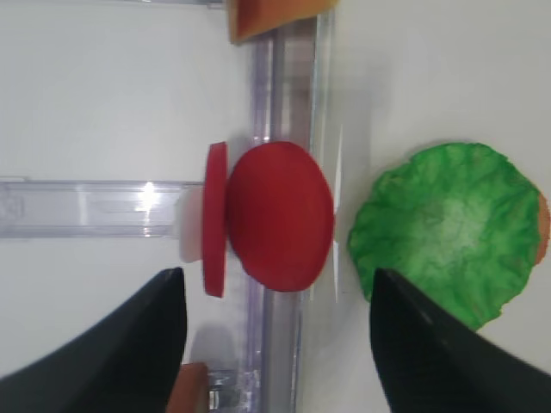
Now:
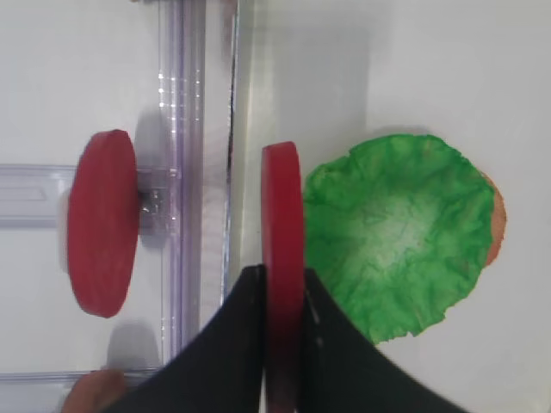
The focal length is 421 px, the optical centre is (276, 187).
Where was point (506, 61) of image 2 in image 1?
[537, 82]
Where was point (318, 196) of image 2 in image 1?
[383, 200]
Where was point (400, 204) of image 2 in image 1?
[456, 206]
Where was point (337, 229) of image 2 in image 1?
[400, 230]
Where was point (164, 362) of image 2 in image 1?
[241, 363]
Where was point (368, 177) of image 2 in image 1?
[426, 182]
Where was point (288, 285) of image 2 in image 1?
moved
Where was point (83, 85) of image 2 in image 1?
[183, 113]
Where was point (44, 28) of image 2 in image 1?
[155, 68]
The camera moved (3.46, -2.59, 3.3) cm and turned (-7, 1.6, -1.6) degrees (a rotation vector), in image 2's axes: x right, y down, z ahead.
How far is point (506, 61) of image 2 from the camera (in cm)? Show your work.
Match in image 1: (537, 82)
Lens distortion: small
Corrected for the turn = (537, 82) rotated by (7, -1.6, 1.6) degrees = (534, 35)
Disparity in x = 534 - 506 = 28 px
Pixels from centre = 534 - 276 = 258 px
Depth = (focal length × move right - pixels from centre × move ahead) / disparity = (421 × 3.46 - 258 × 3.3) / 28 = (1456.66 - 851.4) / 28 = 605.26 / 28 = 21.6 cm
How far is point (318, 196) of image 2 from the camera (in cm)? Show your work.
Match in image 1: (383, 200)
Lens distortion: small
Corrected for the turn = (383, 200) rotated by (7, -1.6, 1.6) degrees = (371, 151)
Disparity in x = 371 - 318 = 53 px
Pixels from centre = 371 - 276 = 95 px
Depth = (focal length × move right - pixels from centre × move ahead) / disparity = (421 × 3.46 - 95 × 3.3) / 53 = (1456.66 - 313.5) / 53 = 1143.16 / 53 = 21.6 cm
